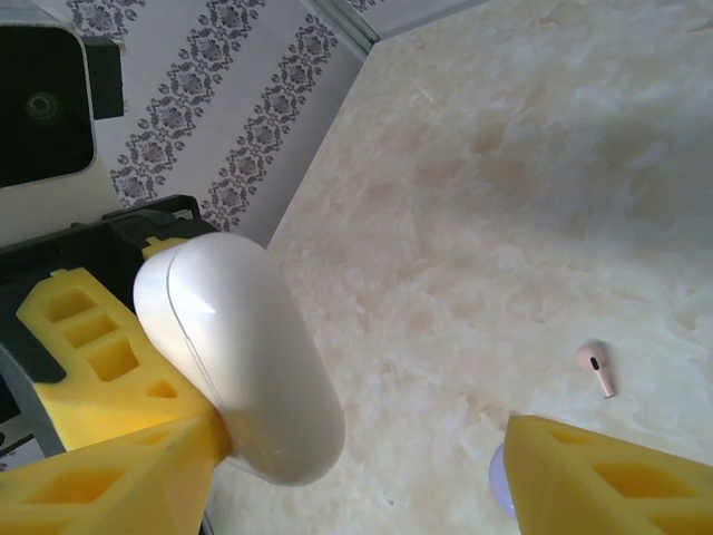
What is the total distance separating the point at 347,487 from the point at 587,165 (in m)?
0.327

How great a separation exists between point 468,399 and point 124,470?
0.291m

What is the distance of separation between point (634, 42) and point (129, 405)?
432mm

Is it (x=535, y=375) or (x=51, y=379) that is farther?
(x=535, y=375)

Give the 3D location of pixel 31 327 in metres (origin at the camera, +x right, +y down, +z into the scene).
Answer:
(-0.074, 0.013, 0.099)

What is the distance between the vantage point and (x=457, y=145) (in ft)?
1.506

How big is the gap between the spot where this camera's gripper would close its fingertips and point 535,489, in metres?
0.035

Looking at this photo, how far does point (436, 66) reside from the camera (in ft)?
1.824

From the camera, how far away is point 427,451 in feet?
1.090

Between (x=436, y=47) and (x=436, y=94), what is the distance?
93 millimetres

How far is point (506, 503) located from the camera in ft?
0.844

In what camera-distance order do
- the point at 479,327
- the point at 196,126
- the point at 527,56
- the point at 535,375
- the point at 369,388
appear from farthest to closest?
the point at 196,126, the point at 527,56, the point at 369,388, the point at 479,327, the point at 535,375

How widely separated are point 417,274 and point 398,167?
0.162m

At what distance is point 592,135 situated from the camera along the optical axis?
1.125 ft

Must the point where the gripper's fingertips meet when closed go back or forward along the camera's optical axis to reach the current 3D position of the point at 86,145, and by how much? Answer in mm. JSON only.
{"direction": "forward", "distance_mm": 40}

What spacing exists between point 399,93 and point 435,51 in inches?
2.68

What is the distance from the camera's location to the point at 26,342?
0.096 metres

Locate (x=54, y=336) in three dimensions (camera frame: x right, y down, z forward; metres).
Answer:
(-0.068, 0.014, 0.098)

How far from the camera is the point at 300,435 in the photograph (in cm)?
8.9

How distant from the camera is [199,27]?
64.8cm

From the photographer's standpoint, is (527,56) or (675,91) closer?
(675,91)

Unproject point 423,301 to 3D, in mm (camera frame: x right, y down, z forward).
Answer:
(61, 27, 401)

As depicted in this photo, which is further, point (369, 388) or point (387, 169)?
point (387, 169)

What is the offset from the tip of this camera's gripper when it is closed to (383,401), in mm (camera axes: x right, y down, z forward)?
(23, 79, 293)

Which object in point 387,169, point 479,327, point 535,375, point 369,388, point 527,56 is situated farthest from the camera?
point 387,169

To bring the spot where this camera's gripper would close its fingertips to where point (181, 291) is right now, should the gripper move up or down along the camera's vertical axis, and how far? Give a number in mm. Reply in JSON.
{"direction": "up", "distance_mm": 32}

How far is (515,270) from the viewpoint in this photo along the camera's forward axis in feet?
1.126
